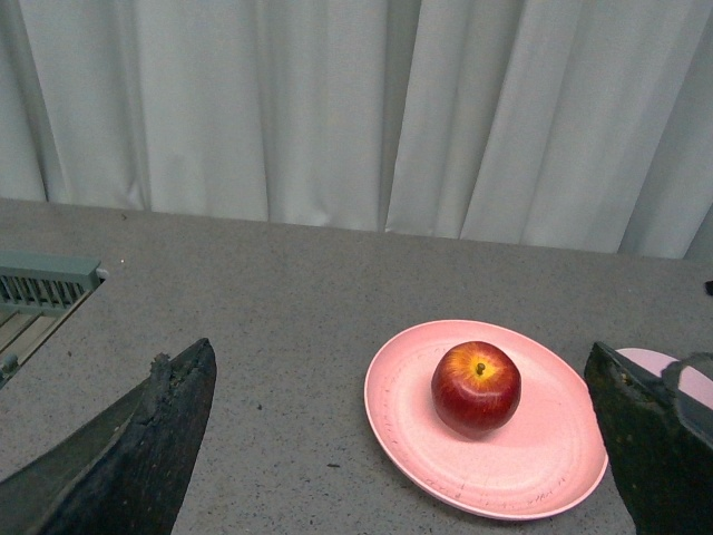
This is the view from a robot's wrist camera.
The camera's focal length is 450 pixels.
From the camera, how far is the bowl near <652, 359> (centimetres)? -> 46.5 cm
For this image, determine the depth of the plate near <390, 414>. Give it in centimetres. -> 42.4 cm
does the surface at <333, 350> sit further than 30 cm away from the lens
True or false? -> true
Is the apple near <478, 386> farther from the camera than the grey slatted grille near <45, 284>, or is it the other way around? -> the grey slatted grille
